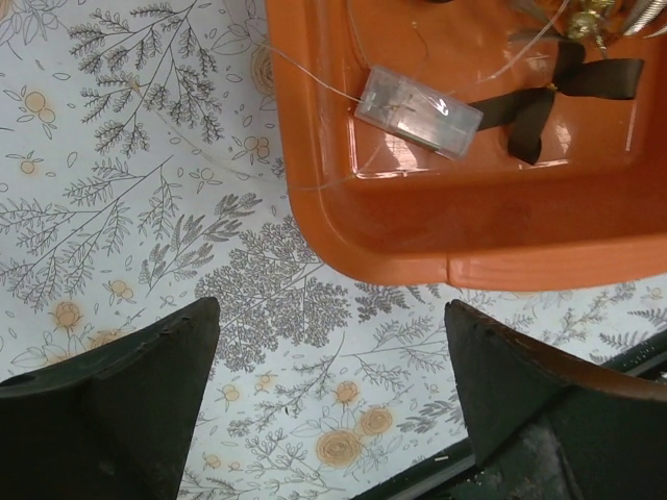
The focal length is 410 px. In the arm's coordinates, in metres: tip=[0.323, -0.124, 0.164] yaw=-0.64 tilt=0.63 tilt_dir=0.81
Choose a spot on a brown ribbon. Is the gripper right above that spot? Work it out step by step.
Brown ribbon: pixel (610, 78)
Going straight down, the gripper lands at: (313, 231)
Error right in the picture ≈ 0.159 m
Error up in the picture ≈ 0.097 m
Picture right, in the arm's axes = (cos(yaw), sin(yaw)) = (cos(-0.64), sin(-0.64)) = (0.802, -0.597)
Picture up, in the arm's axes = (-sin(yaw), cos(yaw)) = (0.597, 0.802)
Move = error right × picture right + error up × picture up = 0.159 × (0.802, -0.597) + 0.097 × (0.597, 0.802) = (0.185, -0.017) m
Goal = tip + move = (0.323, -0.124) + (0.185, -0.017) = (0.508, -0.141) m
Distance to move = √(0.185² + (-0.017)²) = 0.186 m
Lined up (within 0.02 m)? 0.186 ≥ 0.02, so no
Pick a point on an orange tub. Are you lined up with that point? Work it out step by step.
Orange tub: pixel (575, 219)
Going straight down, the gripper lands at: (313, 231)
Error right in the picture ≈ 0.142 m
Error up in the picture ≈ 0.021 m
Picture right, in the arm's axes = (cos(yaw), sin(yaw)) = (cos(-0.64), sin(-0.64)) = (0.802, -0.597)
Picture up, in the arm's axes = (-sin(yaw), cos(yaw)) = (0.597, 0.802)
Move = error right × picture right + error up × picture up = 0.142 × (0.802, -0.597) + 0.021 × (0.597, 0.802) = (0.126, -0.068) m
Goal = tip + move = (0.323, -0.124) + (0.126, -0.068) = (0.449, -0.192) m
Distance to move = √(0.126² + (-0.068)²) = 0.143 m
Lined up (within 0.02 m)? 0.143 ≥ 0.02, so no
